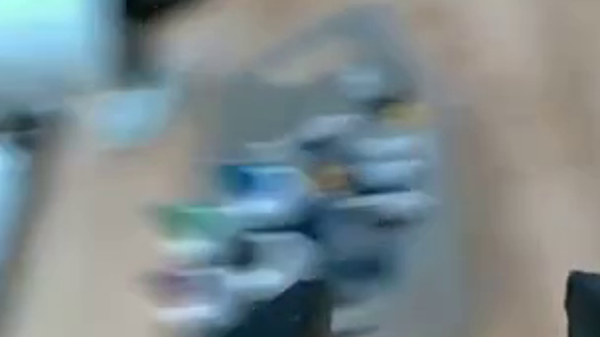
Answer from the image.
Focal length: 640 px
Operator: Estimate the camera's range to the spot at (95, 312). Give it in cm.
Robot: 51.6 centimetres
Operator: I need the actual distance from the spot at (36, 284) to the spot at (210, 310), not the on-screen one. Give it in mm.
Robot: 366 millimetres
